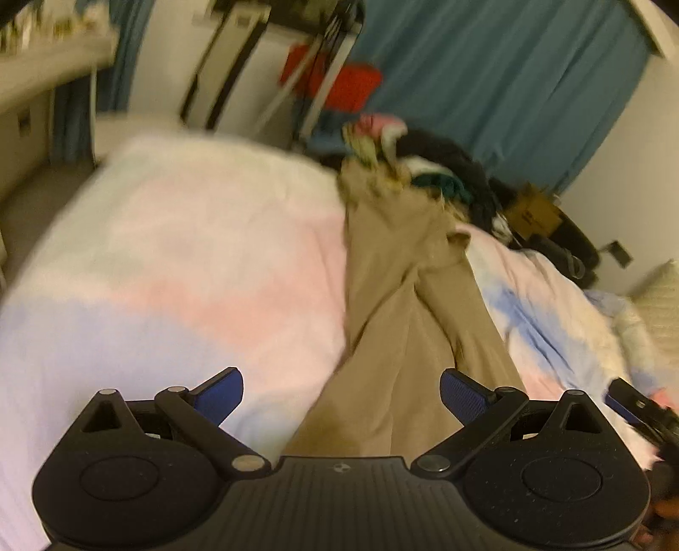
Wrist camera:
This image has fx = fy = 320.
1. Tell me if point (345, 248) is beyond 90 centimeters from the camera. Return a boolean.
false
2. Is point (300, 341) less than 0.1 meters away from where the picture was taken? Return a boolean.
false
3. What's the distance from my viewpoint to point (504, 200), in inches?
Close to 68.9 inches.
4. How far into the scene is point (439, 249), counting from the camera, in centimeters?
It's 53.2 centimeters away.
